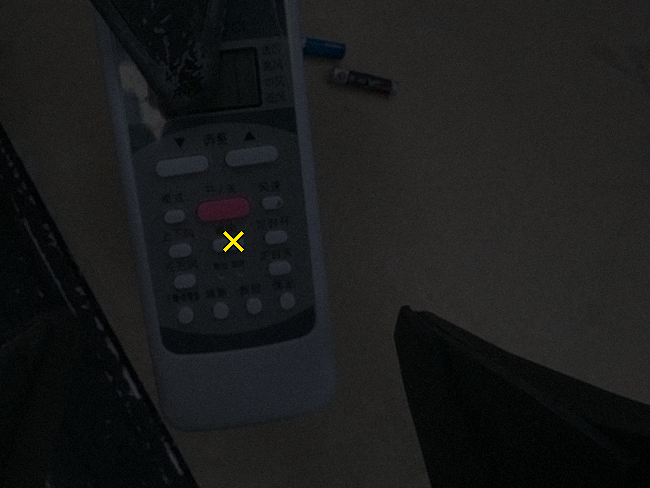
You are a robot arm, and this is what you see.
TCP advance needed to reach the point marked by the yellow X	2 cm
